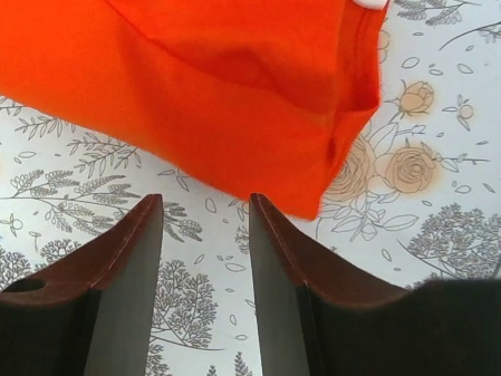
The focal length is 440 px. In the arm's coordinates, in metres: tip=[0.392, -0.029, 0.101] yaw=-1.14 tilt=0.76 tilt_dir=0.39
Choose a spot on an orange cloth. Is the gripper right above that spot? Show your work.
Orange cloth: pixel (172, 13)
Going straight down, the gripper lands at: (200, 165)
Gap right in the picture: about -0.014 m
Gap up in the picture: about 0.078 m
Picture right, in the arm's axes = (cos(yaw), sin(yaw)) = (cos(-1.14), sin(-1.14)) = (0.418, -0.909)
Picture up, in the arm's axes = (-sin(yaw), cos(yaw)) = (0.909, 0.418)
Move = gap right * picture right + gap up * picture up = -0.014 * (0.418, -0.909) + 0.078 * (0.909, 0.418) = (0.065, 0.045) m
Target = tip + move = (0.392, -0.029) + (0.065, 0.045) = (0.457, 0.016) m
Distance to move = sqrt(0.065^2 + 0.045^2) = 0.079 m
Lined up (within 0.02 m)? 0.079 >= 0.02, so no
